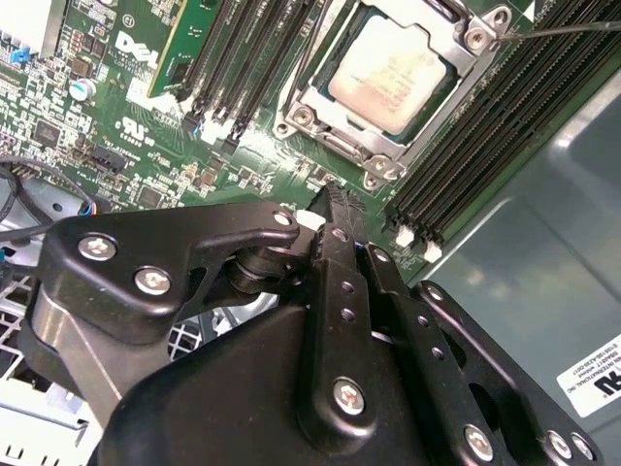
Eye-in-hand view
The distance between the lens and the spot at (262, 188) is 213 millimeters.
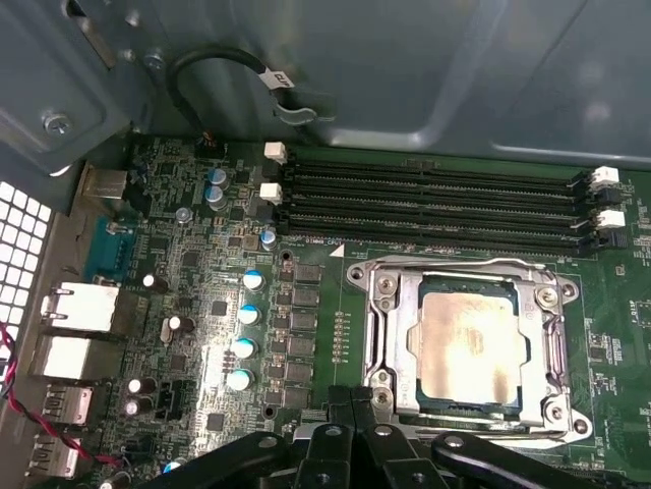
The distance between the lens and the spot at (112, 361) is 161 millimeters.
